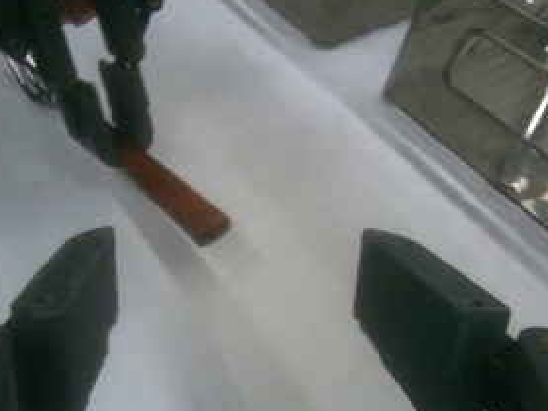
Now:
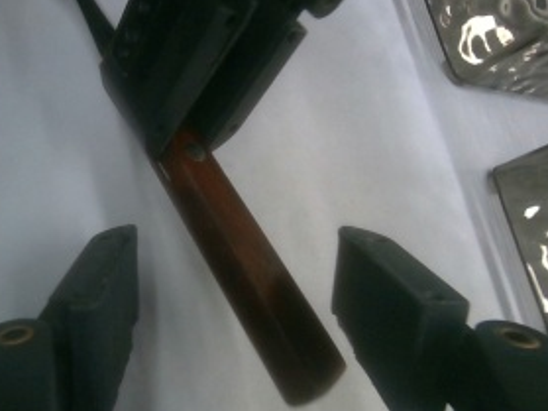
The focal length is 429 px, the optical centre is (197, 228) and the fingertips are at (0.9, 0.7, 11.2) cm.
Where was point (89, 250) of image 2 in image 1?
[59, 254]
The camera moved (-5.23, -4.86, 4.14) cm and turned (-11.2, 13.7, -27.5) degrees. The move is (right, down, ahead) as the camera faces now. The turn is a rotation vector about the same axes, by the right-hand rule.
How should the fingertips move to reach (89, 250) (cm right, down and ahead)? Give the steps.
Match in image 1: (59, 254)
Lens distortion: small
With the camera's turn undone = (59, 254) rotated by (11.2, -13.7, 27.5) degrees = (-42, 67)
Parallax in y = 67 - 250 = -183 px
Pixels from centre = 67 - 228 = -161 px
Depth = (focal length · move down - pixels from centre · move ahead) / parallax = (429 · (-4.86) - (-161) · 4.14) / (-183) = (-2084.94 - (-666.54)) / (-183) = -1418.4 / (-183) = 7.8 cm
Right of the camera = (x - centre x) · depth / focal length = (89 - 197) · 7.8 / 429 = -2.0 cm
Down from the camera = (y - centre y) · depth / focal length = (250 - 228) · 7.8 / 429 = 0.4 cm
From the fingertips = (right, down, depth) - fingertips = (-2.0, 0.4, 7.8) - (0.9, 0.7, 11.2) = (-2.9, -0.3, -3.4) cm
Between the fingers? maybe
